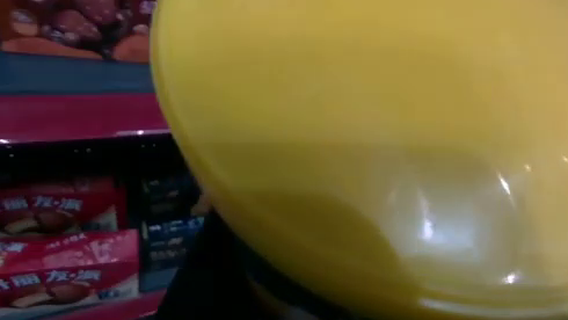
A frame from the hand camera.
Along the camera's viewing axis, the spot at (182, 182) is 27 inches out.
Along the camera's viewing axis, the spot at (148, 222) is 28 inches out.
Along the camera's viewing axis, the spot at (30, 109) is 13 inches out.
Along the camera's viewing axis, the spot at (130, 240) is 23 inches out.
